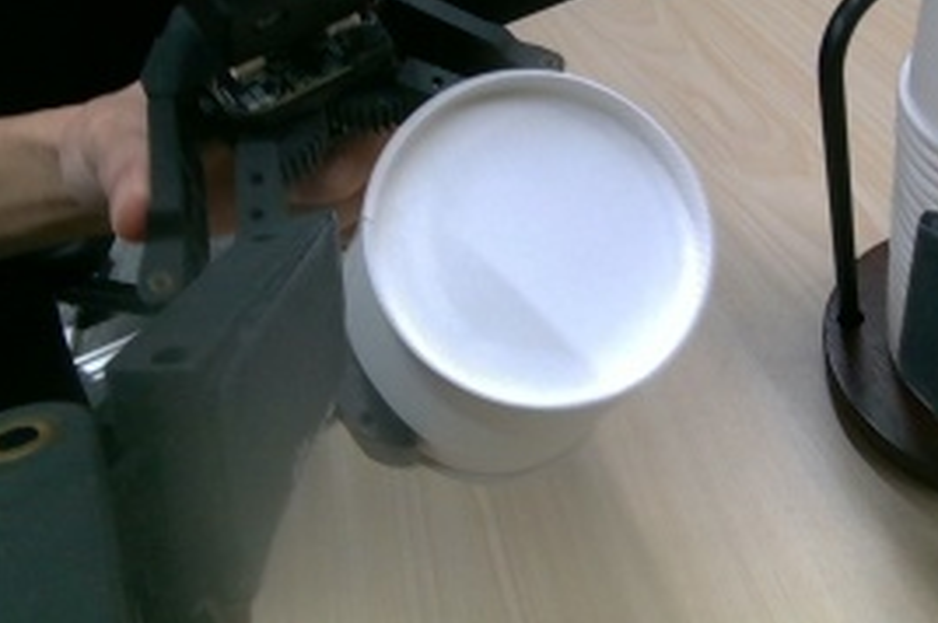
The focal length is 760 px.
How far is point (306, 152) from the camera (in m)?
0.195
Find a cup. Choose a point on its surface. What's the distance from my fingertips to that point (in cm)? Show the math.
Where the fingertips would meet: pixel (615, 250), depth ≈ 11.2 cm
Cup: pixel (526, 257), depth ≈ 11.6 cm
Ahead = object depth - fingertip depth = 11.6 - 11.2 = 0.4 cm
Right of the fingertips ≈ -1.3 cm
Down from the fingertips ≈ 0.1 cm
Distance = sqrt(ahead^2 + right^2 + down^2) = sqrt(0.4^2 + (-1.3)^2 + 0.1^2) = 1.4 cm
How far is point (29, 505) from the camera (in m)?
0.053
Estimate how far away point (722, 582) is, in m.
0.216
